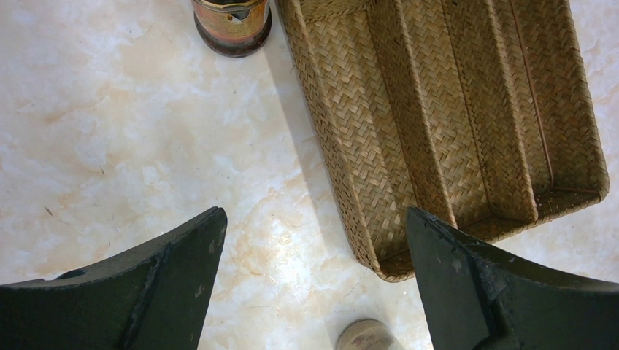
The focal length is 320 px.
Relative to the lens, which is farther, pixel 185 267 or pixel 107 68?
pixel 107 68

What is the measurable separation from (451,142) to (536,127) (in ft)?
0.359

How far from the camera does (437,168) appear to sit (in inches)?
10.79

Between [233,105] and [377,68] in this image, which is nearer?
[233,105]

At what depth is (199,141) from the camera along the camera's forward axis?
29.5cm

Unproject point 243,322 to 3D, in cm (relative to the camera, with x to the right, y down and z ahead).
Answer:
(-7.1, 14.7, 31.1)

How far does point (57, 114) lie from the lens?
10.69 inches

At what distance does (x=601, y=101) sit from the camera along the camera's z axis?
376 mm

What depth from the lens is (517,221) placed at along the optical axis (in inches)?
12.22

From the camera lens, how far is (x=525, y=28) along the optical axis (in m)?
0.339

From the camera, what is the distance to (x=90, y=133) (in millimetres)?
277

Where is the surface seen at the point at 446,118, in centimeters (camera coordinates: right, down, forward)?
(14.2, -6.1, 33.8)

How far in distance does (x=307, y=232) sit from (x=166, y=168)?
0.148 m

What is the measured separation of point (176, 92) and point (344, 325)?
11.29 inches

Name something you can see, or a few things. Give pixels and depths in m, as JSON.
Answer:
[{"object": "tray", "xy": [438, 109], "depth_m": 0.336}]

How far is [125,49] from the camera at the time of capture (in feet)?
0.914

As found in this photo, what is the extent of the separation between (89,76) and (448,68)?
1.141 feet

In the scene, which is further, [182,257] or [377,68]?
[377,68]
